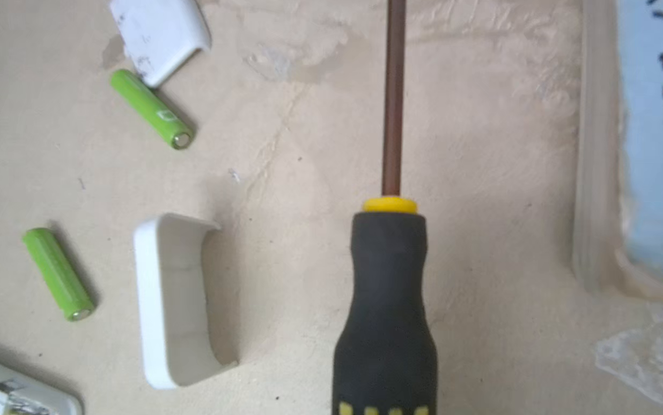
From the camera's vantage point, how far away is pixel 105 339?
0.556 ft

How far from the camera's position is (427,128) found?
0.450ft

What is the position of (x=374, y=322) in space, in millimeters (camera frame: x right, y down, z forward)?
(10, 23, 75)

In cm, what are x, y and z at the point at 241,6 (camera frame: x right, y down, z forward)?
(-3.7, -8.1, 17.4)

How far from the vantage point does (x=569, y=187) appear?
11.7 cm

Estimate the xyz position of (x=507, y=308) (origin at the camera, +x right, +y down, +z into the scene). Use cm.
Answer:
(6.2, 3.3, 11.7)

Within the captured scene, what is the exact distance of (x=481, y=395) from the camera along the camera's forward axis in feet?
0.38

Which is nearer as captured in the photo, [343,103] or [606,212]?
[606,212]

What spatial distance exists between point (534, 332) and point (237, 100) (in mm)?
145

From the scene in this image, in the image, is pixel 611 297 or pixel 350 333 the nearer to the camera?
pixel 350 333

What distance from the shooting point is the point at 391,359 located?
71 mm

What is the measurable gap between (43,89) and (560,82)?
23.4cm

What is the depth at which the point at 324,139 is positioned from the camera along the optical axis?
0.15 m

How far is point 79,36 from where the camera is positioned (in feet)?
0.66

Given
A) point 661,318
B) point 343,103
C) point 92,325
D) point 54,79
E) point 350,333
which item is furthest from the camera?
point 54,79

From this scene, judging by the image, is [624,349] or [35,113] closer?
[624,349]

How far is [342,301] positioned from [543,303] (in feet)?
0.24

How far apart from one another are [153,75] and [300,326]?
0.12 m

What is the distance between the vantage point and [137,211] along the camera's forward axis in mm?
174

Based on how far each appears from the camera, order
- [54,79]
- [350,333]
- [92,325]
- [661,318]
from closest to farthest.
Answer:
1. [350,333]
2. [661,318]
3. [92,325]
4. [54,79]

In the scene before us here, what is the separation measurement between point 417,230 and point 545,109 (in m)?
0.08

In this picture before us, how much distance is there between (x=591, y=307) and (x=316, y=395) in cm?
10.2

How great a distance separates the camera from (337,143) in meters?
0.15
